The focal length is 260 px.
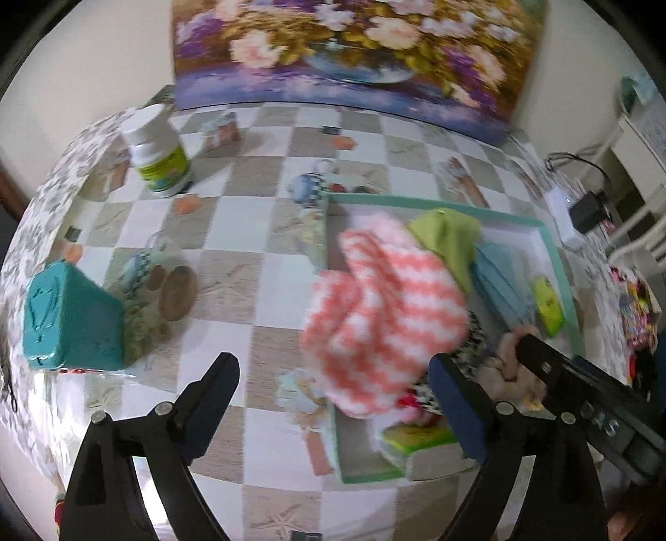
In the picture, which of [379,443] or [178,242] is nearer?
[379,443]

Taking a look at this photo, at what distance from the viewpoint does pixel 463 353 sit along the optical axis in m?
0.148

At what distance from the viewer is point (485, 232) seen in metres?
0.254

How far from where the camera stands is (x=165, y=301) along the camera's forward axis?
0.195 metres

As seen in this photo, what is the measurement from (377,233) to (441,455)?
0.546 feet

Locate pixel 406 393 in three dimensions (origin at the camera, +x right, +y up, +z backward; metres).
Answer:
(0.051, -0.074, -0.161)

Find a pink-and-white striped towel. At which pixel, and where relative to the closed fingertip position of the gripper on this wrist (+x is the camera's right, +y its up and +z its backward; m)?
[387, 316], offset (0.037, 0.015, -0.033)

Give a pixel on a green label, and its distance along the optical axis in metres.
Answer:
(165, 171), 0.204 metres

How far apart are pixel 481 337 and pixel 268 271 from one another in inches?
7.11

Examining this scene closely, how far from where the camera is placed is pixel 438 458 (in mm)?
113

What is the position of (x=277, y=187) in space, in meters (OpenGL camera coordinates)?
(-0.058, 0.105, -0.252)

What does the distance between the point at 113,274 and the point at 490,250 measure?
0.390m

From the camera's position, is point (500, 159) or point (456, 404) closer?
point (456, 404)

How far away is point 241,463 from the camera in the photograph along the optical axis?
0.503 feet

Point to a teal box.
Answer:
[71,316]

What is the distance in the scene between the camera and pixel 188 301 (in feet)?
0.650

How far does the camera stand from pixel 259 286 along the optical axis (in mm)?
210

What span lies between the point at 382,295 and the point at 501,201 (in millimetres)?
271

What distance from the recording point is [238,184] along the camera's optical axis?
0.250 metres

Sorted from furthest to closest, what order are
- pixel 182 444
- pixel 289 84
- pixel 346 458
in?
pixel 289 84 → pixel 346 458 → pixel 182 444
